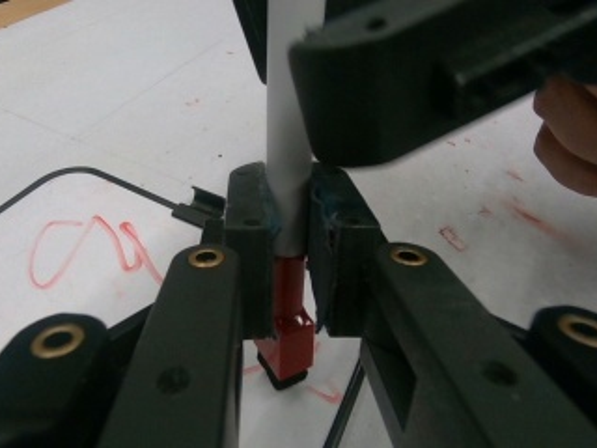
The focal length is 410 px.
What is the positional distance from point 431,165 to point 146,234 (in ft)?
0.495

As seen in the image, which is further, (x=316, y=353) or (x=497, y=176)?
(x=497, y=176)

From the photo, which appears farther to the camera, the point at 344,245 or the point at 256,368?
the point at 256,368

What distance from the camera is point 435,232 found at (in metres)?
0.188

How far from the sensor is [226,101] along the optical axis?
9.81 inches

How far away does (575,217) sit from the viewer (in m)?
0.205

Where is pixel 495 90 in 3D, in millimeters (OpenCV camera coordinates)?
(30, -21, 65)

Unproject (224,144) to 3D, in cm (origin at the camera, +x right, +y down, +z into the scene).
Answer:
(-4.0, -4.3, 21.8)

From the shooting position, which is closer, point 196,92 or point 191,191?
point 191,191

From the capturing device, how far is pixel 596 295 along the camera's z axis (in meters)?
0.173

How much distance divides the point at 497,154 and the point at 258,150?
0.440ft

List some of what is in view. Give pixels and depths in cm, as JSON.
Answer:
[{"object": "red cap", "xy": [286, 340], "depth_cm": 9.8}, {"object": "white marker", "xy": [288, 140], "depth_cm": 7.6}]

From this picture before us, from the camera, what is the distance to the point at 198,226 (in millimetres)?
167

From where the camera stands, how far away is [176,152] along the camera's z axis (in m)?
0.209

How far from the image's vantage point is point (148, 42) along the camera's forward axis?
11.80 inches

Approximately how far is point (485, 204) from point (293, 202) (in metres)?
0.154

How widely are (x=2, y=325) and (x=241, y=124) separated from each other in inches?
6.10

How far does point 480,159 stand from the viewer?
0.759 ft
